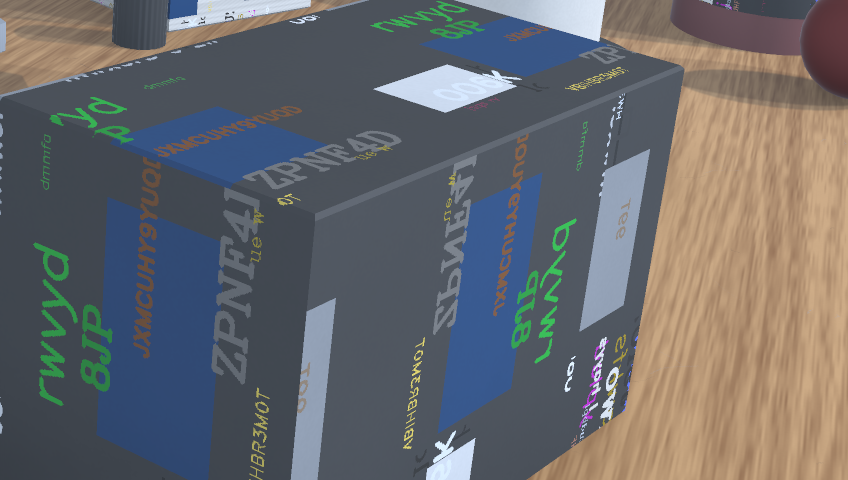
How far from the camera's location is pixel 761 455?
398mm

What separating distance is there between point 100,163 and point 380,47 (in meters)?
0.083

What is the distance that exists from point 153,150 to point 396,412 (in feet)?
0.212

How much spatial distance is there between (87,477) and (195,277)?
0.053 meters

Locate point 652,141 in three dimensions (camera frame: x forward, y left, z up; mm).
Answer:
(375, -48, 21)

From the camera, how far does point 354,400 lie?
0.305m

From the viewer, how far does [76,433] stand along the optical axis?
32.3 cm

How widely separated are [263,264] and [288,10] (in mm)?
411

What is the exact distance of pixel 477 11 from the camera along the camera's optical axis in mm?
399

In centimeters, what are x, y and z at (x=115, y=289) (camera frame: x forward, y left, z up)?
(30.7, 5.3, -0.9)

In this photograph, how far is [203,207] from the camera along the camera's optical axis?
29.0cm

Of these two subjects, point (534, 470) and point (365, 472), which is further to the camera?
point (534, 470)

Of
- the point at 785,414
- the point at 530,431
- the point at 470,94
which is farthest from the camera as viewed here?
the point at 785,414

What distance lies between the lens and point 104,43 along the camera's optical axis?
2.045 ft

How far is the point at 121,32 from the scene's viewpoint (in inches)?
24.40

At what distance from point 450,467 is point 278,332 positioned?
6.9 centimetres

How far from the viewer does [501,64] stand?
0.363 metres

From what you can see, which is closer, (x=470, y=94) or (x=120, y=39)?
(x=470, y=94)

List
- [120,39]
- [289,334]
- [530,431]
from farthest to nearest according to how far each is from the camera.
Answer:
[120,39]
[530,431]
[289,334]

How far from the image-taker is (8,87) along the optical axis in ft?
1.868

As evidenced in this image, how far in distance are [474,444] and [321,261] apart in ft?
0.264

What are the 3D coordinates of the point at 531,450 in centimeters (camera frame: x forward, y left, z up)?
(37.2, -2.2, -4.4)
